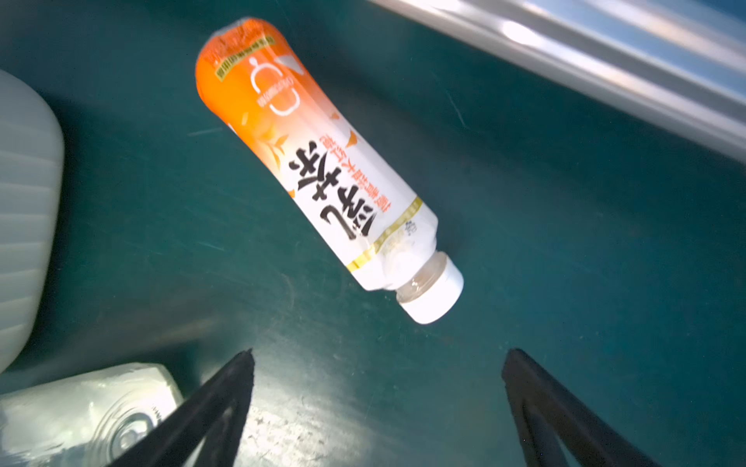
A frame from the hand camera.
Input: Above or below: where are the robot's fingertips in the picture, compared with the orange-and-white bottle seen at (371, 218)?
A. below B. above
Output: A
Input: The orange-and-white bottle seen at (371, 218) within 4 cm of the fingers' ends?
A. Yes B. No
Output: B
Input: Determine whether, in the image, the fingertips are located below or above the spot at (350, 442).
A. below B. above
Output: B
